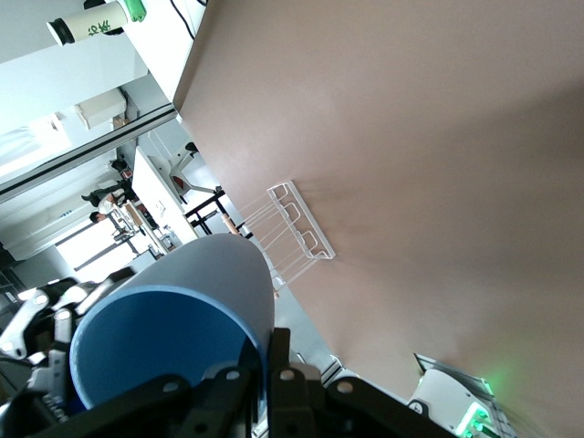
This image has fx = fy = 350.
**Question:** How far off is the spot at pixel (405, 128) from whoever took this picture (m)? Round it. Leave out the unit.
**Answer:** 0.51

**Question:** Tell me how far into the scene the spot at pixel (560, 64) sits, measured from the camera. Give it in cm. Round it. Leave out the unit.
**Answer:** 33

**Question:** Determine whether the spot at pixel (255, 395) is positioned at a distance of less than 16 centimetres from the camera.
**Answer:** Yep.

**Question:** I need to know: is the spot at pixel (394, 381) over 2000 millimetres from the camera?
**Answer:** Nope.

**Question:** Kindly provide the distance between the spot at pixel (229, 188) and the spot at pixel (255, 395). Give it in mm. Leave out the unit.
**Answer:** 1165

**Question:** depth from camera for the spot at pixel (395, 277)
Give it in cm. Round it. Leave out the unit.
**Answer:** 76

